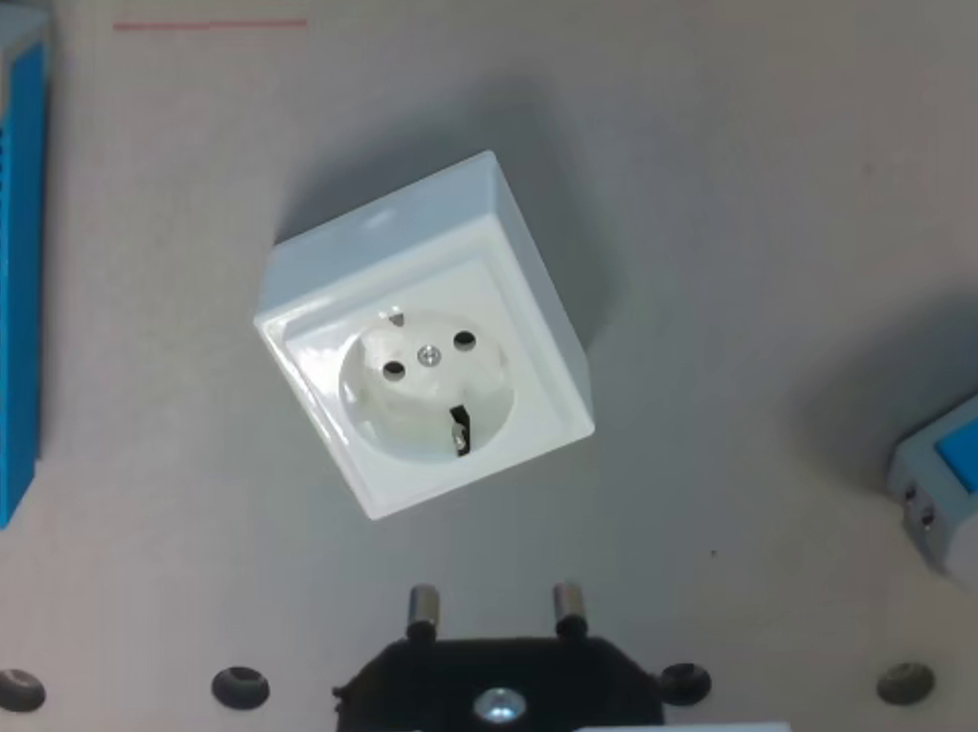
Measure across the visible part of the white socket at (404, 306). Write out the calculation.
Real size ≈ 7.3 cm
Opposite edges: (361, 210), (481, 476)
Size in the image = sqrt((481 - 361)^2 + (476 - 210)^2) = 292 px
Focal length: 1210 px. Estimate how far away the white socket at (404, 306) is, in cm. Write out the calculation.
Distance = focal length * real size / size in the image = 1210 * 7.3 / 292 = 30.2 cm
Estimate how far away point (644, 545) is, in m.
0.363
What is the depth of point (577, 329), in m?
0.328
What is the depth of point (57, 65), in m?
0.294
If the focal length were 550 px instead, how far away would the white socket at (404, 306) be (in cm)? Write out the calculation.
Distance = focal length * real size / size in the image = 550 * 7.3 / 292 = 13.8 cm
